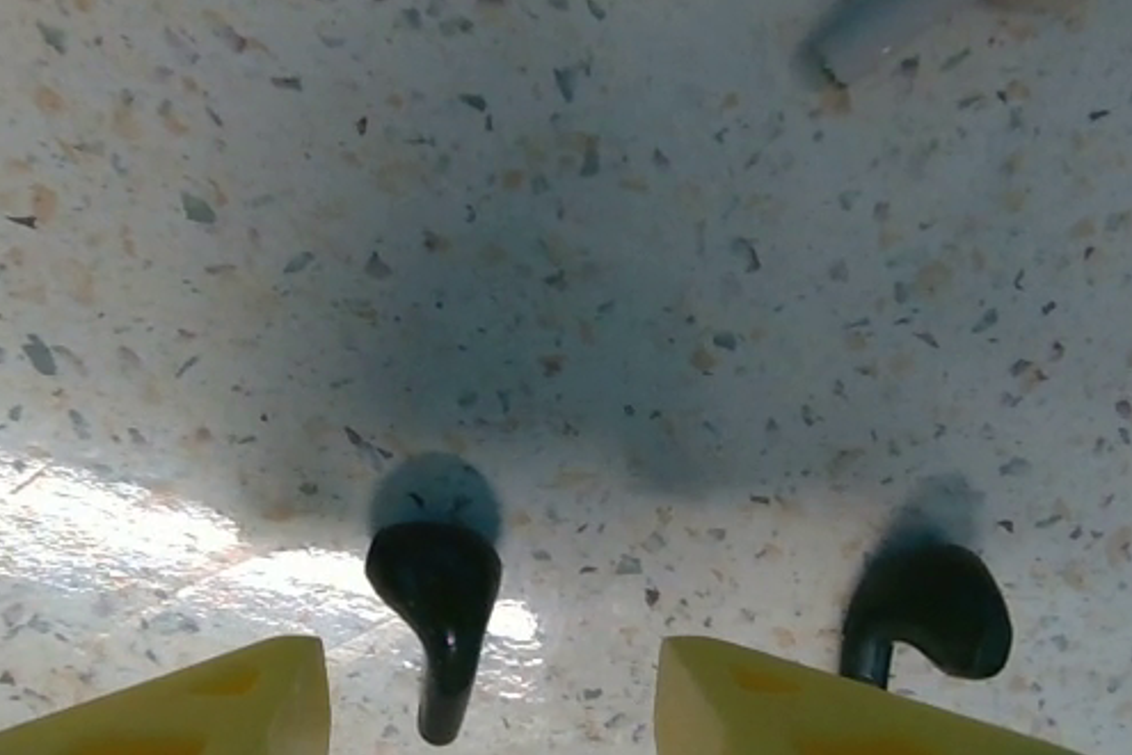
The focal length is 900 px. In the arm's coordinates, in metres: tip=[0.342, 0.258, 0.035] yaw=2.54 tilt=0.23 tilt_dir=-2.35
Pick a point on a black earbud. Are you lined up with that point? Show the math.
Black earbud: pixel (435, 591)
Going straight down, the gripper lands at: (487, 616)
Gap right in the image ≈ -0.006 m
Gap up in the image ≈ 0.003 m
Image right, in the arm's axes = (cos(yaw), sin(yaw)) = (cos(2.54), sin(2.54)) = (-0.824, 0.566)
Image up, in the arm's axes = (-sin(yaw), cos(yaw)) = (-0.566, -0.824)
Move = gap right × image right + gap up × image up = -0.006 × (-0.824, 0.566) + 0.003 × (-0.566, -0.824) = (0.003, -0.006) m
New position = tip + move = (0.342, 0.258) + (0.003, -0.006) = (0.345, 0.252) m
Distance to move = √(0.003² + (-0.006)²) = 0.007 m
Lined up (within 0.02 m)? 0.007 < 0.02, so yes
